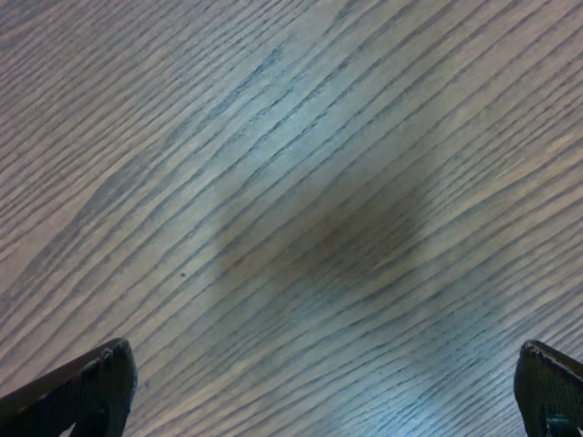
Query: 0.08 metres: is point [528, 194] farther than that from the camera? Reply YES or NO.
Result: YES
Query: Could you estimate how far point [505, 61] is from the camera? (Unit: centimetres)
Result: Roughly 18.6 centimetres
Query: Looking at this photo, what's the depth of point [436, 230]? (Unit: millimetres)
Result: Roughly 199 millimetres
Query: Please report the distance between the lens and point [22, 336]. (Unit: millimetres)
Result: Roughly 225 millimetres
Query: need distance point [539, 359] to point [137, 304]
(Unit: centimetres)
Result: Roughly 19.3 centimetres
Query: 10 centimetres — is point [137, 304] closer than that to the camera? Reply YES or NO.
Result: NO
